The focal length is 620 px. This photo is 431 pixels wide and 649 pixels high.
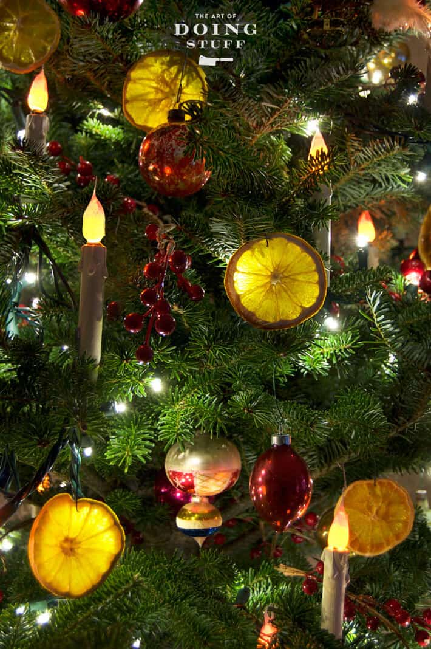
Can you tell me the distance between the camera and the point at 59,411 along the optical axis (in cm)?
56

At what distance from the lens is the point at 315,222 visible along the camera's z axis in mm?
687

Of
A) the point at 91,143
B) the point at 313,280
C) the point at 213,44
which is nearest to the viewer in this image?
the point at 313,280

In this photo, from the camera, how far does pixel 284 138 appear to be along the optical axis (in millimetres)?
834

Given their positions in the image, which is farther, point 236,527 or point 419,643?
point 236,527

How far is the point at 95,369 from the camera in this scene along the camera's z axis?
0.61m

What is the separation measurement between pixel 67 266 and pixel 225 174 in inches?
14.9

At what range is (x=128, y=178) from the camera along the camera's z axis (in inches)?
34.4

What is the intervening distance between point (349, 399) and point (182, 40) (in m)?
0.46

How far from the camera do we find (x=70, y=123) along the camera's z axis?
1.01 m

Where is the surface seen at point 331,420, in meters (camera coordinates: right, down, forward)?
(0.13, 0.11, 0.71)

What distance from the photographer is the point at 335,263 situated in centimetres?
94

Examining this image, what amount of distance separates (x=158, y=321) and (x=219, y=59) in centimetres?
35

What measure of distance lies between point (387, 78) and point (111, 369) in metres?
0.68

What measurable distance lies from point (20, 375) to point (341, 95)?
0.55 m

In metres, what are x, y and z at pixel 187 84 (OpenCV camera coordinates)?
(-0.03, -0.27, 0.70)

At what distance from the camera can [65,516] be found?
62 cm

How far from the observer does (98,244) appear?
629mm

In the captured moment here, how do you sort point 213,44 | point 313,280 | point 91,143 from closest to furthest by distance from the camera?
point 313,280 → point 213,44 → point 91,143

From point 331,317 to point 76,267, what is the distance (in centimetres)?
38

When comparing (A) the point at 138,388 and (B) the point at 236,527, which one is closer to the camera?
(A) the point at 138,388

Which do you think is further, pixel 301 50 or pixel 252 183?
pixel 301 50

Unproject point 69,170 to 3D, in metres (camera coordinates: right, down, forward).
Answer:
(-0.19, -0.20, 0.80)
